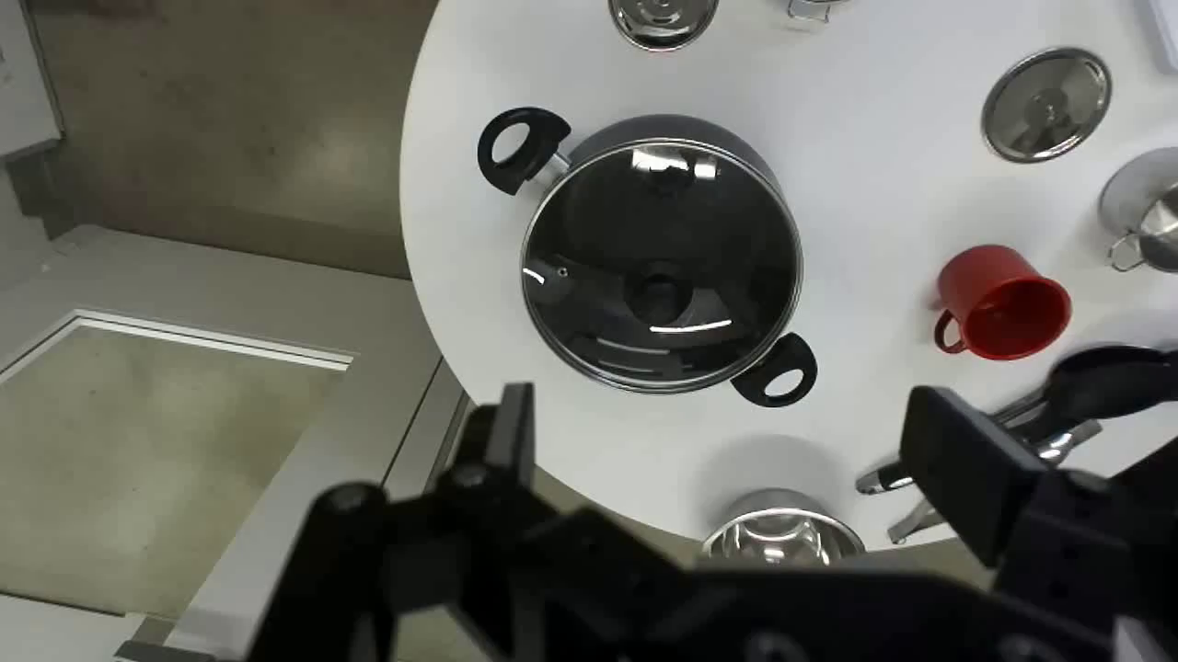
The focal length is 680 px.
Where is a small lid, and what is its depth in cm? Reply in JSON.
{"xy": [1049, 97], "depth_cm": 58.8}
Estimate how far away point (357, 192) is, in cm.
157.1
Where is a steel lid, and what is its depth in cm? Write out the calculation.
Pixel: (660, 245)
Edges: (523, 265), (801, 265)
Span in the image = 801 − 523 = 278 px
Physical span ≈ 24.9 cm
Distance = focal length × physical span ÷ span in the image = 680 × 24.9 ÷ 278 = 60.9 cm
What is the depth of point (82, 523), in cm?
109.8
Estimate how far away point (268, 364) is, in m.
1.381
